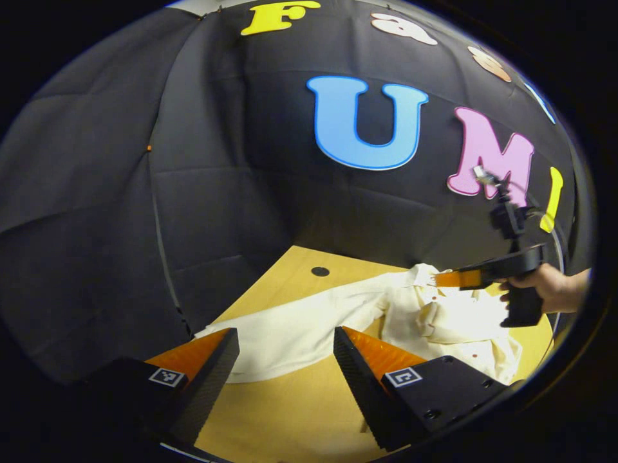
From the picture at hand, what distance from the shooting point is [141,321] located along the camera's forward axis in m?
0.449

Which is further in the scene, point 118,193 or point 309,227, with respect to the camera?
point 309,227

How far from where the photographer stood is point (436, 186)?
0.487 m

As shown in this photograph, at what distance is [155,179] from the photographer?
1.487ft

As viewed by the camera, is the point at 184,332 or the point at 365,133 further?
the point at 184,332

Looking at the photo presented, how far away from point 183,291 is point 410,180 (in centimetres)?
83.3

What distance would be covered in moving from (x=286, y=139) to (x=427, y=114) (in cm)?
41.0

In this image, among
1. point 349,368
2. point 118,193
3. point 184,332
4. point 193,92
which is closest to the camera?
point 349,368

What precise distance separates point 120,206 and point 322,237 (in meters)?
0.634

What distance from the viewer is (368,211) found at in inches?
23.09

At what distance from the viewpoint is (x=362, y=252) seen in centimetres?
66.5

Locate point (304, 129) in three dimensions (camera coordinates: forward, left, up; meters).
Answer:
(0.505, 0.006, 0.320)

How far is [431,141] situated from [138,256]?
90.4 centimetres

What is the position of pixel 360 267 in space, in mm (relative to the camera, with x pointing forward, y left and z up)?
(637, -168, -128)

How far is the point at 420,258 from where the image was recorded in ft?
2.019

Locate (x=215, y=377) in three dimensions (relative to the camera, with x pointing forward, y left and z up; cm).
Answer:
(7.5, 4.8, -8.9)

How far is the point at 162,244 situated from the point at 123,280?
189 millimetres

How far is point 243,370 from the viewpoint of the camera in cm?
24.4

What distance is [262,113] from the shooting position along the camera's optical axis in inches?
19.73

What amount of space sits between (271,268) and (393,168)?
0.476 metres

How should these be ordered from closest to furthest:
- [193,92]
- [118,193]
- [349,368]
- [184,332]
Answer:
[349,368] < [118,193] < [193,92] < [184,332]

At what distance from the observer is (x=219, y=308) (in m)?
0.729

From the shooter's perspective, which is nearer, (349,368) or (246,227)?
(349,368)
